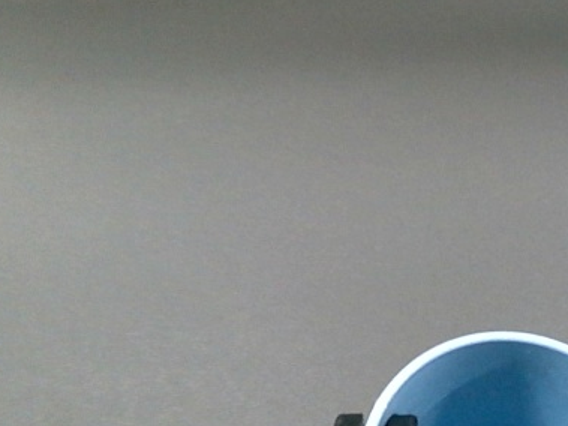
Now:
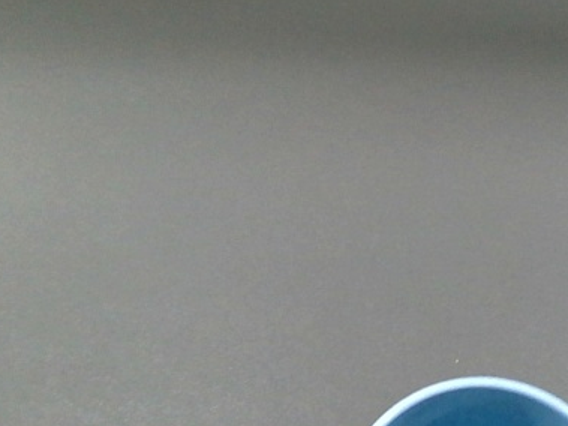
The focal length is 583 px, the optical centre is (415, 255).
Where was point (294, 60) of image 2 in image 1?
[329, 66]
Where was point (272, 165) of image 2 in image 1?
[320, 176]
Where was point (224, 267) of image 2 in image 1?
[284, 284]
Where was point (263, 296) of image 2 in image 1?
[326, 311]
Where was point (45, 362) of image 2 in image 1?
[122, 392]
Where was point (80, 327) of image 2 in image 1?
[151, 355]
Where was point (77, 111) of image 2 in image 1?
[120, 136]
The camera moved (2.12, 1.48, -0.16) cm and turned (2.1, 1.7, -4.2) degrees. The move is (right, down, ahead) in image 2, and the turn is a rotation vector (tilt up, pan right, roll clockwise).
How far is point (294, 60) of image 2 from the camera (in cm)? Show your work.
In image 1: (329, 66)
Lens distortion: small
Without the rotation = (329, 66) rotated by (-2.1, -1.7, 4.2) degrees = (326, 82)
Parallax in x = 326 - 294 = 32 px
Pixels from centre = 326 - 415 = -89 px
Depth = (focal length × move right - pixels from centre × move ahead) / parallax = (583 × 2.12 - (-89) × (-0.16)) / 32 = (1235.96 - 14.24) / 32 = 1221.72 / 32 = 38.2 cm
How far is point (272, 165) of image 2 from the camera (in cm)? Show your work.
In image 1: (320, 176)
Lens distortion: small
Without the rotation = (320, 176) rotated by (-2.1, -1.7, 4.2) degrees = (308, 190)
Parallax in x = 308 - 272 = 36 px
Pixels from centre = 308 - 415 = -107 px
Depth = (focal length × move right - pixels from centre × move ahead) / parallax = (583 × 2.12 - (-107) × (-0.16)) / 36 = (1235.96 - 17.12) / 36 = 1218.84 / 36 = 33.9 cm
